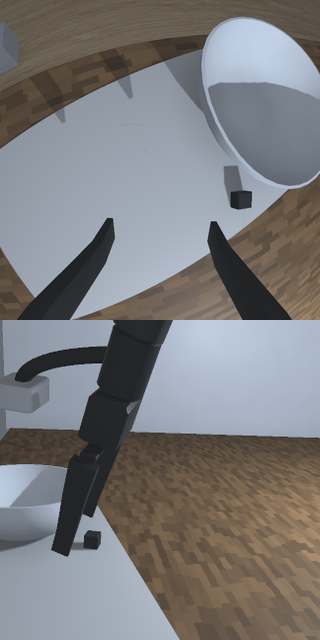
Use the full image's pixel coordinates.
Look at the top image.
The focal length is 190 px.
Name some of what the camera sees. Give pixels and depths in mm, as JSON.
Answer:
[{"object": "cube", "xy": [240, 199], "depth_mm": 195}, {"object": "bowl", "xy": [265, 102], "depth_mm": 227}]

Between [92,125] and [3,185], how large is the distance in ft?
0.421

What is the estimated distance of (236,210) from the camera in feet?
0.702

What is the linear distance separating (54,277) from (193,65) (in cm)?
30.1

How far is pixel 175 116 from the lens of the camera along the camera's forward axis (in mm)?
208

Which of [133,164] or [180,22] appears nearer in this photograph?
[133,164]

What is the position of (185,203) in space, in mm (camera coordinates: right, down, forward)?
(27, 47, 203)

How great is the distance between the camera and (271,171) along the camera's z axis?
0.191 meters

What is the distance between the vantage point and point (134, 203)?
194 millimetres

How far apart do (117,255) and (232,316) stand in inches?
7.87

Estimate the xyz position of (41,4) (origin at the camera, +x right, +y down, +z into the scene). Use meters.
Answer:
(-0.847, -1.114, 0.886)

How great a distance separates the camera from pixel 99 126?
0.193 meters

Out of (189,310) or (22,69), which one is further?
(22,69)

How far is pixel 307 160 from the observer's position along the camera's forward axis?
187 millimetres

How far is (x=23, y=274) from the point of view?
0.164 meters

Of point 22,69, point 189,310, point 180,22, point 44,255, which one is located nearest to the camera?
point 44,255

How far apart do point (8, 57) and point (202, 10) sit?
4.256ft

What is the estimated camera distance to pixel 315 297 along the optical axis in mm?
242
